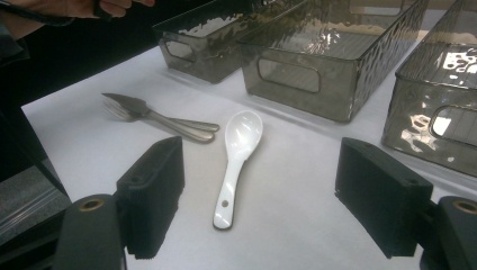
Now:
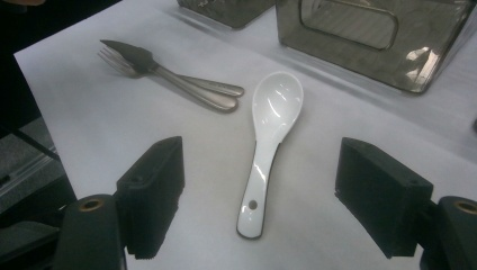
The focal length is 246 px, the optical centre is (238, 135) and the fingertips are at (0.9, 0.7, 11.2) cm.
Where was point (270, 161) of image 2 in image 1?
[238, 173]
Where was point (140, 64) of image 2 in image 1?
[135, 111]
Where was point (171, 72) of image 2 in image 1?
[161, 115]
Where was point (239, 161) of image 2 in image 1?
[214, 176]
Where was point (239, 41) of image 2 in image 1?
[215, 91]
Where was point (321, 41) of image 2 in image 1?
[277, 89]
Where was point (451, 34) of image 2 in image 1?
[352, 81]
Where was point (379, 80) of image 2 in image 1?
[319, 115]
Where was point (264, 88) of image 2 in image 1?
[234, 122]
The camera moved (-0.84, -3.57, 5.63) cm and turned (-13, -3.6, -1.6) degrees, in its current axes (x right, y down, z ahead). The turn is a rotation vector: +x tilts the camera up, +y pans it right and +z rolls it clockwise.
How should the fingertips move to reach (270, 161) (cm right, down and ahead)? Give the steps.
Match in image 1: (238, 173)
Lens distortion: small
Without the rotation = (238, 173) rotated by (13, 3.6, 1.6) degrees = (253, 117)
Disparity in y = 117 - 161 = -44 px
Pixels from centre = 117 - 135 = -18 px
Depth = (focal length · move down - pixels from centre · move ahead) / disparity = (246 · (-3.57) - (-18) · 5.63) / (-44) = (-878.22 - (-101.34)) / (-44) = -776.88 / (-44) = 17.7 cm
Right of the camera = (x - centre x) · depth / focal length = (270 - 238) · 17.7 / 246 = 2.3 cm
Down from the camera = (y - centre y) · depth / focal length = (161 - 135) · 17.7 / 246 = 1.9 cm
From the fingertips = (right, down, depth) - fingertips = (2.3, 1.9, 17.7) - (0.9, 0.7, 11.2) = (1.4, 1.2, 6.5) cm
Is that point where the fingertips would close? no
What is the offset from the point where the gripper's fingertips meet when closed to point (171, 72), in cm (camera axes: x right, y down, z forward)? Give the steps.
Match in image 1: (161, 115)
Lens distortion: small
Without the rotation = (161, 115) rotated by (13, 3.6, 1.6) degrees = (176, 56)
Disparity in y = 56 - 72 = -16 px
Pixels from centre = 56 - 135 = -79 px
Depth = (focal length · move down - pixels from centre · move ahead) / disparity = (246 · (-3.57) - (-79) · 5.63) / (-16) = (-878.22 - (-444.77)) / (-16) = -433.45 / (-16) = 27.1 cm
Right of the camera = (x - centre x) · depth / focal length = (171 - 238) · 27.1 / 246 = -7.4 cm
Down from the camera = (y - centre y) · depth / focal length = (72 - 135) · 27.1 / 246 = -6.9 cm
From the fingertips = (right, down, depth) - fingertips = (-7.4, -6.9, 27.1) - (0.9, 0.7, 11.2) = (-8.3, -7.6, 15.9) cm
Is that point where the fingertips would close? no
